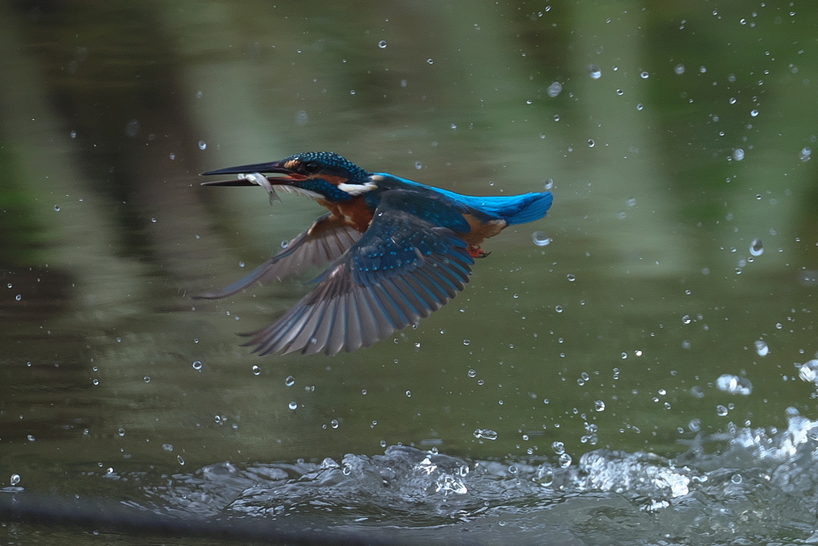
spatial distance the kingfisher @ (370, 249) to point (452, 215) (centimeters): 5.0
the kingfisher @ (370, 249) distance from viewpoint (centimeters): 59.6
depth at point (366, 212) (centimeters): 61.2
